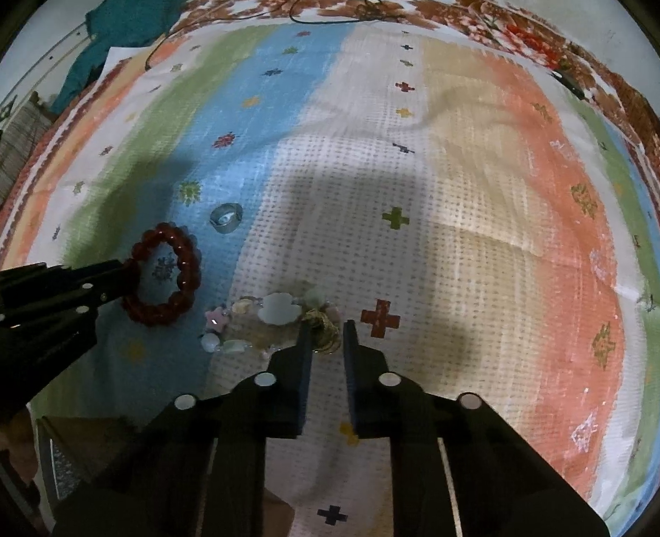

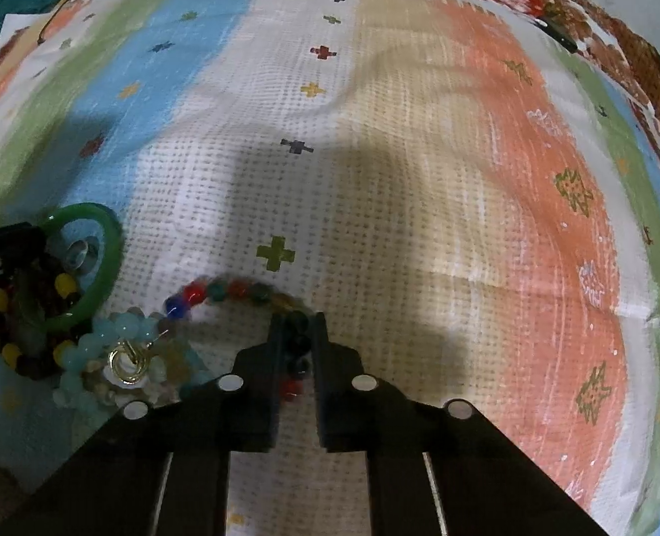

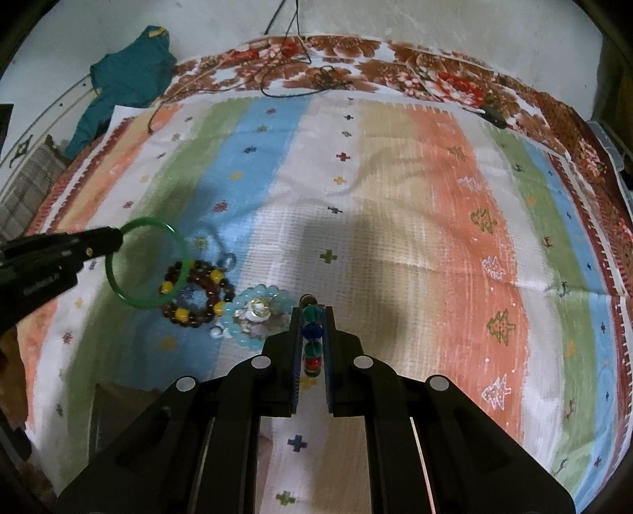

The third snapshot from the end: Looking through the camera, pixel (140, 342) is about 0.13 metres away.
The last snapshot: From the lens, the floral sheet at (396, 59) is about 0.48 metres away.
